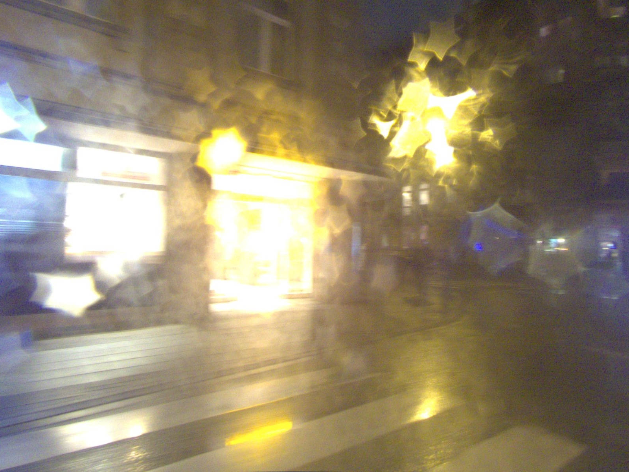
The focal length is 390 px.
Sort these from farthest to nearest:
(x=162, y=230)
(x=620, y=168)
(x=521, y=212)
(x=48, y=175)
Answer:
(x=521, y=212)
(x=620, y=168)
(x=162, y=230)
(x=48, y=175)

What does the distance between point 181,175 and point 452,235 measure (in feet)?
94.9

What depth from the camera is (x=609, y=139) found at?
24.5m

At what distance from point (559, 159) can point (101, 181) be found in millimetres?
27876

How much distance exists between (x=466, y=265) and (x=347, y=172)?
18.1 meters

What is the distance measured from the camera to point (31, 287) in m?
5.85

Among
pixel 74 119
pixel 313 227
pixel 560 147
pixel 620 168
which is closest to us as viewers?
pixel 74 119

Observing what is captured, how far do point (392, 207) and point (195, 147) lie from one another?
1257 inches

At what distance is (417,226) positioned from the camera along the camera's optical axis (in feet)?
116

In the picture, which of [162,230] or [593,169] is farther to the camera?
[593,169]

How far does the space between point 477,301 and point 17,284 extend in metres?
10.7

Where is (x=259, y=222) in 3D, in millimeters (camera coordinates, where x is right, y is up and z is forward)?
(-2582, 612, 17950)

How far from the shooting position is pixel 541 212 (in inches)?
1062

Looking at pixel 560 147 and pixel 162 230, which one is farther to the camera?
pixel 560 147

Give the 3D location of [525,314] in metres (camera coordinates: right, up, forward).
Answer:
(4.72, -1.69, 8.91)

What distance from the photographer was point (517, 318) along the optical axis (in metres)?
8.31

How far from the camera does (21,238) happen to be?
581 centimetres

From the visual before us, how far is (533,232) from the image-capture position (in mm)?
27359

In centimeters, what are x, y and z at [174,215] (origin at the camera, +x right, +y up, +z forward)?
(-267, 37, 724)

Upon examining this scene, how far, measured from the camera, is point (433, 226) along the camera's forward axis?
33830mm

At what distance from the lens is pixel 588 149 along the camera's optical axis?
25.1 meters

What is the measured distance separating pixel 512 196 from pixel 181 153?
27229 millimetres

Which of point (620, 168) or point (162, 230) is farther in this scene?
point (620, 168)
